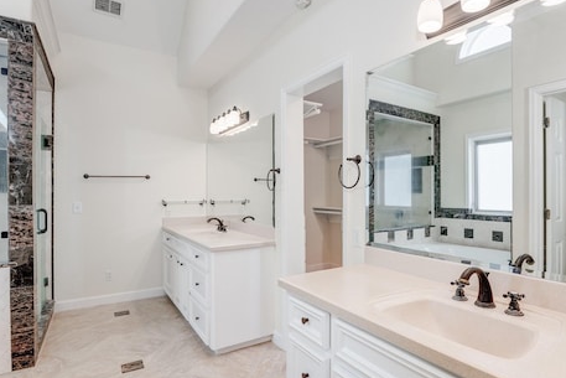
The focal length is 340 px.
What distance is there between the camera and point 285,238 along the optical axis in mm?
2722

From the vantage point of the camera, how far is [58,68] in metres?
3.82

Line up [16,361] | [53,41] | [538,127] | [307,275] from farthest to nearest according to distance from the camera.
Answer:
1. [53,41]
2. [16,361]
3. [307,275]
4. [538,127]

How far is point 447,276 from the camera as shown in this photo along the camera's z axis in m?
1.46

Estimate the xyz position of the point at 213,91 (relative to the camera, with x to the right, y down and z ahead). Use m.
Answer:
(-0.86, -1.24, 4.37)

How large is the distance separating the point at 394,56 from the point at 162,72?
3.37 meters

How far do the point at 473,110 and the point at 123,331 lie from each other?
11.1 feet

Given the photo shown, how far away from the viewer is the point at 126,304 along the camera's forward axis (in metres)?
3.99

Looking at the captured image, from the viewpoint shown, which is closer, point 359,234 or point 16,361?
point 359,234

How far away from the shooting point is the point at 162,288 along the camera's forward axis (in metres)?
4.26

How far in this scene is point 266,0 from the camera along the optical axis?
2.28 m

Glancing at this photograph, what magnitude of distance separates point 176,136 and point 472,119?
3.67 metres

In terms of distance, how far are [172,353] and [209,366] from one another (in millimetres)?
405

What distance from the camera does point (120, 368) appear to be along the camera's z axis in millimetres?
2582

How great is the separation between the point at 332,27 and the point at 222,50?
51.3 inches

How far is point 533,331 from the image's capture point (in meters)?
0.97

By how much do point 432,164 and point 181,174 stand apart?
3410 millimetres

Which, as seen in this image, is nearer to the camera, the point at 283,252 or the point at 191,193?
the point at 283,252

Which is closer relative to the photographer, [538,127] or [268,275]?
[538,127]

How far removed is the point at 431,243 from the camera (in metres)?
1.60

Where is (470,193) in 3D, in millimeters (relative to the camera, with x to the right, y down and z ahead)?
(853, 24, 1463)

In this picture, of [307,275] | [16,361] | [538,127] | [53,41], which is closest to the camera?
[538,127]

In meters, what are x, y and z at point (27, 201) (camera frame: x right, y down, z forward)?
(-1.83, 0.09, 2.60)
